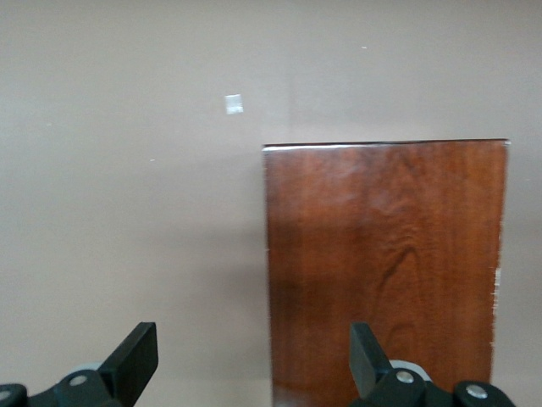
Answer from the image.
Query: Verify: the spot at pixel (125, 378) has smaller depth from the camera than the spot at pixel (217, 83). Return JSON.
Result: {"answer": true}
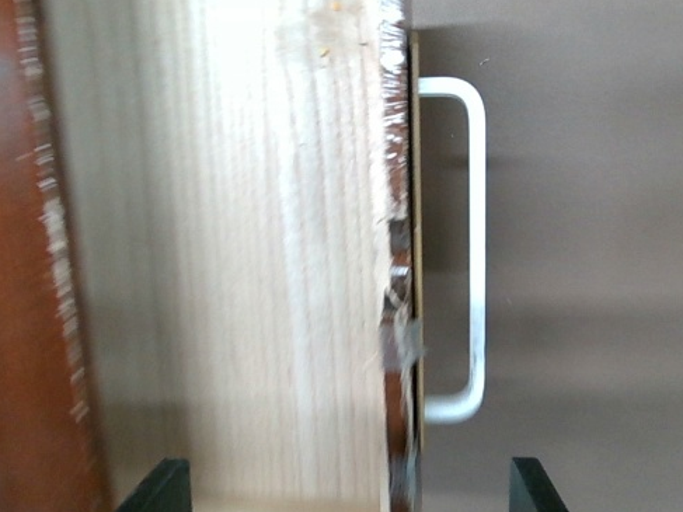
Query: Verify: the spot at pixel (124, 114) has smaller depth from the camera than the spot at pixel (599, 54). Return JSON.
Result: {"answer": true}
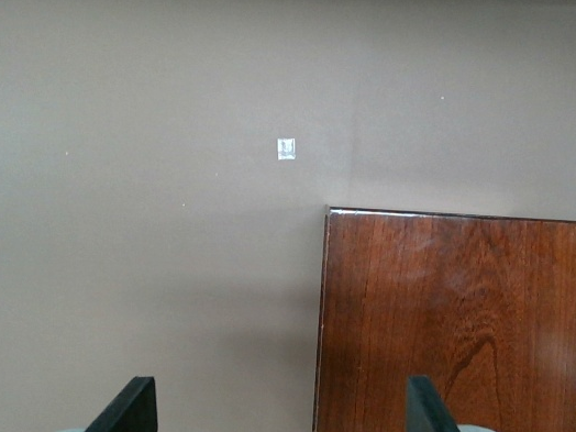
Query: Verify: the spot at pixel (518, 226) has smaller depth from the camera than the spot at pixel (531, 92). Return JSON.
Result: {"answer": true}
